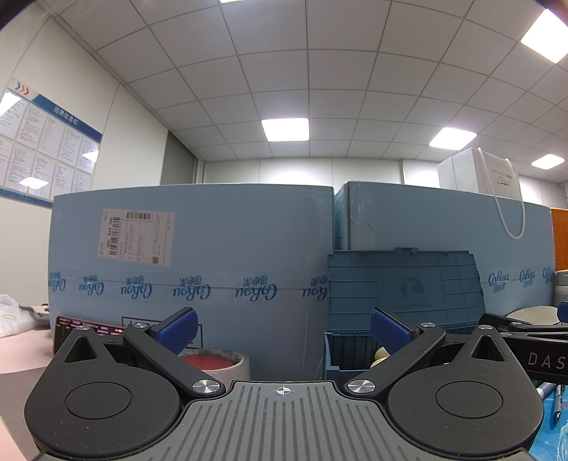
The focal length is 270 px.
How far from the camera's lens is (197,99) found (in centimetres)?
251.2

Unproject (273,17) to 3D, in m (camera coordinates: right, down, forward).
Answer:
(-0.089, -1.691, 1.428)

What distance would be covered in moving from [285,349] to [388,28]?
2.261 metres

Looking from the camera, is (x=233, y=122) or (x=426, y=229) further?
(x=233, y=122)

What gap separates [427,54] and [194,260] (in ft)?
8.165

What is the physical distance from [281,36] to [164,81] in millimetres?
1283

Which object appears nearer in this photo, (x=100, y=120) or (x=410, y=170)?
(x=100, y=120)

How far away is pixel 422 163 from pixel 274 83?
2.884m

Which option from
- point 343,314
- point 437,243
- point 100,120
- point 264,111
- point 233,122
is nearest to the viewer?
point 343,314

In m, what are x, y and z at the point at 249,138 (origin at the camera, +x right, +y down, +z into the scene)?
(-0.513, -1.507, 3.530)

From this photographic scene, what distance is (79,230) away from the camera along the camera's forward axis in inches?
13.11

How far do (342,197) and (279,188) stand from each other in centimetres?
8.5

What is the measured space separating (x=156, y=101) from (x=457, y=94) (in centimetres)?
332.6

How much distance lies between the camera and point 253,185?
353 millimetres

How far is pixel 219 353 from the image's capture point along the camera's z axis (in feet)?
1.011

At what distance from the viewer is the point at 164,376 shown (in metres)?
0.067

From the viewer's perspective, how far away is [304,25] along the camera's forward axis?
59.44 inches

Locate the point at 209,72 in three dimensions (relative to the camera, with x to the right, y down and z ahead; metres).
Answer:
(-0.722, -1.654, 2.070)

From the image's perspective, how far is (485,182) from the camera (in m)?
0.350

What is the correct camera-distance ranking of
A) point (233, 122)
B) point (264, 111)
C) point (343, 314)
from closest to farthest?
point (343, 314)
point (264, 111)
point (233, 122)

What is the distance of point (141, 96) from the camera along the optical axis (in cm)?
231.0

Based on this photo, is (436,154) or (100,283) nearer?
(100,283)

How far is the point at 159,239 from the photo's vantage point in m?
0.342
